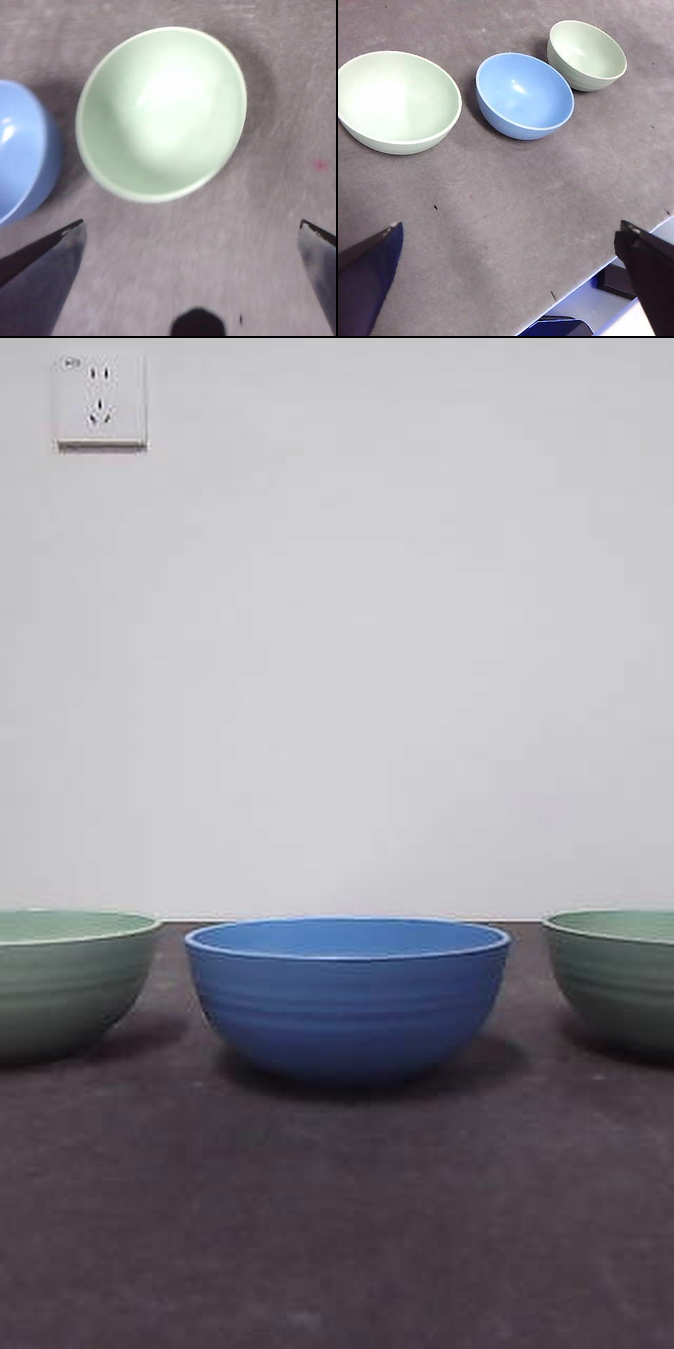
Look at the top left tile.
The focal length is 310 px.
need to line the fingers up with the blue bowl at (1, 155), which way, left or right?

Should be left.

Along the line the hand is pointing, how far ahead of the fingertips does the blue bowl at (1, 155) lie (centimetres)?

20.0 cm ahead.

